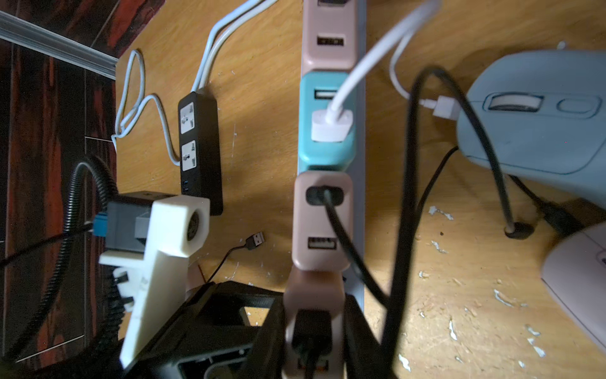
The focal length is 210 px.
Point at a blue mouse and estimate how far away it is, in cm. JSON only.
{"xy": [538, 111], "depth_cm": 10.2}
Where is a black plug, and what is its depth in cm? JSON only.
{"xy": [311, 325], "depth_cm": 6.9}
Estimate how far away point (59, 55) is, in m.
0.51
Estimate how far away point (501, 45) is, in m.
0.14
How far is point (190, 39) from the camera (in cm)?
34.5
